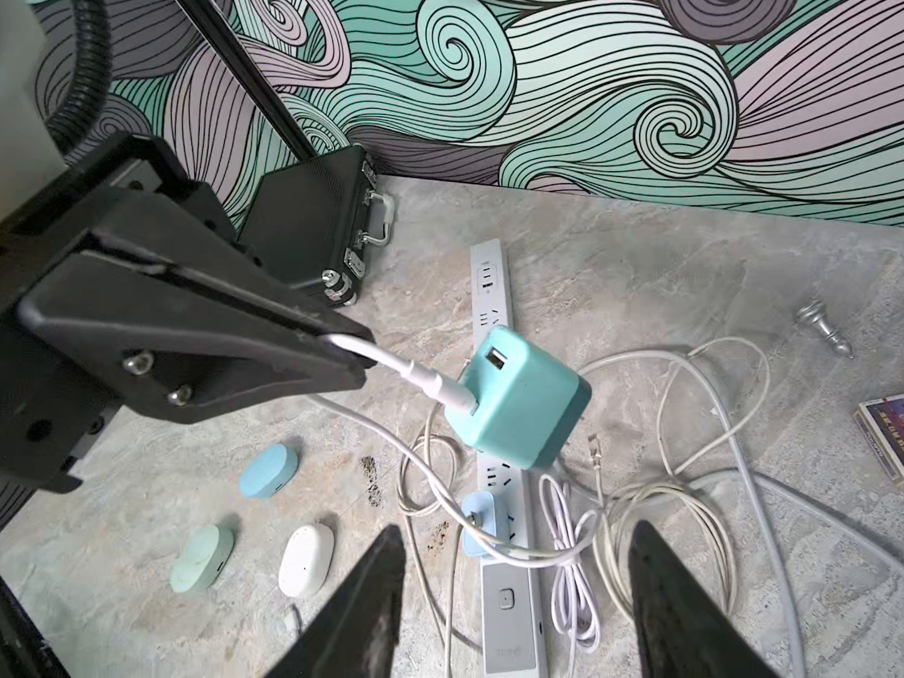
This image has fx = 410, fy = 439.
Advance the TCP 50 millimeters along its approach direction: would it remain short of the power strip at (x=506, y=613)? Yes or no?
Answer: Yes
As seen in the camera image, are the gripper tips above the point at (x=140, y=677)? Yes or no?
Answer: Yes
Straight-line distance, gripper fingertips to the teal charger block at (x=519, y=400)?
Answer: 5.3 centimeters
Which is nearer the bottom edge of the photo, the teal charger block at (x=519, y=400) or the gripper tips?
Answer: The gripper tips
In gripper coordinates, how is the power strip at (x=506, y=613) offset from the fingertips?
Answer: Left 0.2 centimeters; down 24.9 centimeters; forward 12.3 centimeters
